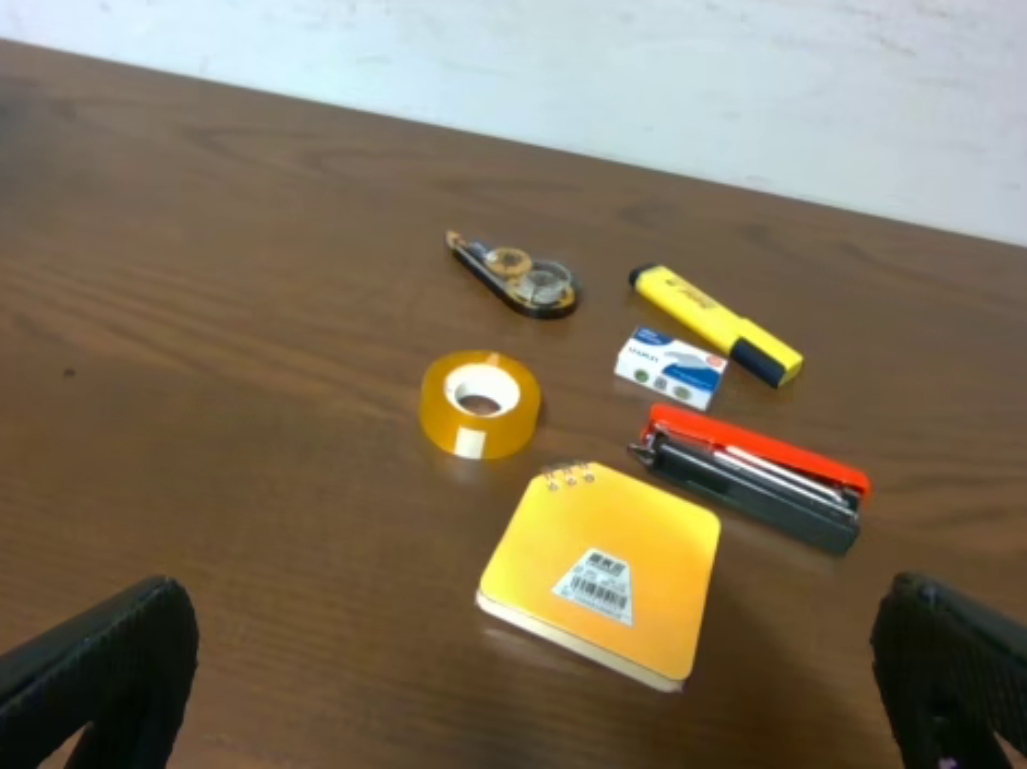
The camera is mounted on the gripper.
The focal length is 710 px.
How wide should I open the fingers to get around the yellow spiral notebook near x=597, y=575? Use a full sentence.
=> The yellow spiral notebook near x=597, y=575 has a width of 7.8 centimeters.
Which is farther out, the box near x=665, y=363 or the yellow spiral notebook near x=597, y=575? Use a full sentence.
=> Between the box near x=665, y=363 and the yellow spiral notebook near x=597, y=575, the more distant from the lens is the box.
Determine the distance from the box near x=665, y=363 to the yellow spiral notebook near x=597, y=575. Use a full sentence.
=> The direct distance between the box near x=665, y=363 and the yellow spiral notebook near x=597, y=575 works out to 13.8 centimeters.
